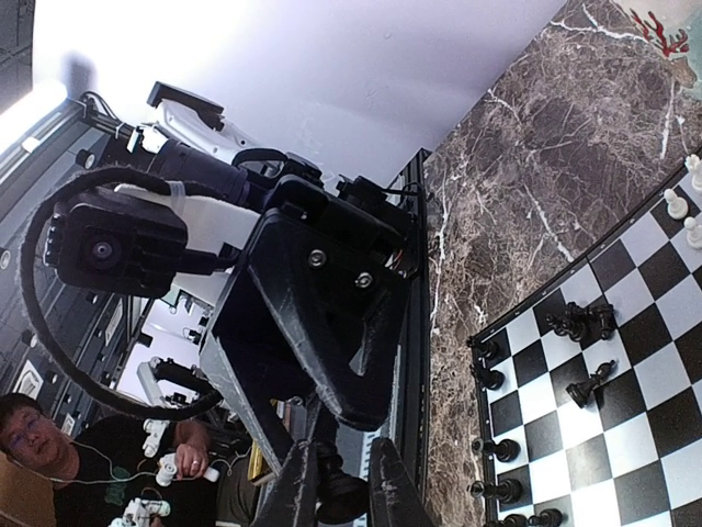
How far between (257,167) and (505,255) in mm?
267

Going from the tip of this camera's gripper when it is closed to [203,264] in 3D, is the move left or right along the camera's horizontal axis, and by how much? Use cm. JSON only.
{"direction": "left", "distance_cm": 5.9}

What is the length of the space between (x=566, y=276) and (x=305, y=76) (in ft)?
1.843

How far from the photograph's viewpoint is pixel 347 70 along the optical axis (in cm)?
61.0

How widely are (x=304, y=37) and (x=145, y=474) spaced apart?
44.58 inches

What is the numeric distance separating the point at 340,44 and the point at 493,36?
0.260m

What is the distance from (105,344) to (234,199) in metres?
4.166

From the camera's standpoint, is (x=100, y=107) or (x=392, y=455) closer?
(x=392, y=455)

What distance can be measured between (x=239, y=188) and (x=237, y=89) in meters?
0.550

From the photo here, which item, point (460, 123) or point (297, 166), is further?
point (460, 123)

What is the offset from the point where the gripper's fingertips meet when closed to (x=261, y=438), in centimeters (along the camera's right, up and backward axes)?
(-2.7, -0.6, -2.1)

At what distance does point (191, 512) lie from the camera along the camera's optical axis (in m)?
0.834

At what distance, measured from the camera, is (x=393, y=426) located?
41.9 centimetres

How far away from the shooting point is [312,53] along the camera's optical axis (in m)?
0.590

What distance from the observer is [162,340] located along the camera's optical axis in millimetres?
3396

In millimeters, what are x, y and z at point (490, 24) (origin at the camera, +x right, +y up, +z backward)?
(244, 390, -494)

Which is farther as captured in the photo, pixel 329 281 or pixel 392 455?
pixel 329 281

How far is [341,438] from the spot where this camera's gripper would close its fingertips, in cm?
46.4

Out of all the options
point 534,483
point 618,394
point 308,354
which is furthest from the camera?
point 534,483

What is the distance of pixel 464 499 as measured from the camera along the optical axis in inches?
10.85

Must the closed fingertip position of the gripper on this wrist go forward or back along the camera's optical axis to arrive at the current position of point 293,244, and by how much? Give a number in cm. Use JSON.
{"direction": "forward", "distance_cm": 3.9}

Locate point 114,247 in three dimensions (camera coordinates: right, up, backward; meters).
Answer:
(-0.083, 0.006, -0.121)

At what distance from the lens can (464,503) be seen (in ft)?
0.892

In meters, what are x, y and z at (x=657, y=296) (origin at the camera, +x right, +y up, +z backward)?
(0.206, -0.021, -0.184)

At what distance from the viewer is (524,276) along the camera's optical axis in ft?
1.106

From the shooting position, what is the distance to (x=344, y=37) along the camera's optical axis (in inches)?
22.09

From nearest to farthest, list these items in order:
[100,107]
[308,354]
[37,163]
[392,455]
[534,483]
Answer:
1. [392,455]
2. [308,354]
3. [534,483]
4. [37,163]
5. [100,107]
